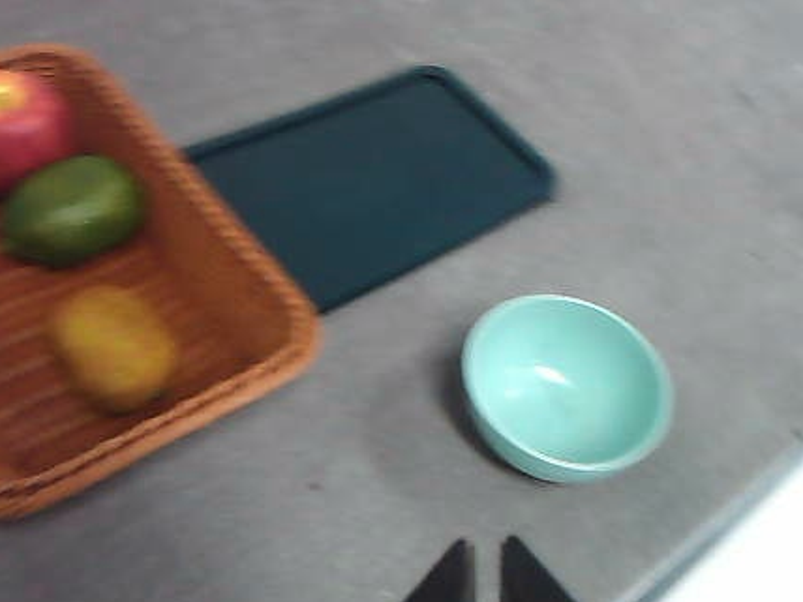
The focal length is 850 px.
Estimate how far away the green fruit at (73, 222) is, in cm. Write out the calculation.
Physical size ≈ 5.6 cm
Edge pixels: (48, 165), (89, 257)
Size in pixels = sqrt((89 - 48)^2 + (257 - 165)^2) = 101 px
Distance from the camera = focal length * physical size / size in pixels = 850 * 5.6 / 101 = 47.1 cm
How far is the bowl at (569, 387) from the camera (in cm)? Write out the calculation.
Physical size ≈ 12.7 cm
Edge pixels: (466, 388), (672, 388)
Size in pixels = 672 - 466 = 206 px
Distance from the camera = focal length * physical size / size in pixels = 850 * 12.7 / 206 = 52.4 cm
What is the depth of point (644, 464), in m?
0.537
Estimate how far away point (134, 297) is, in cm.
46.8
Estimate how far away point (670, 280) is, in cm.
63.6
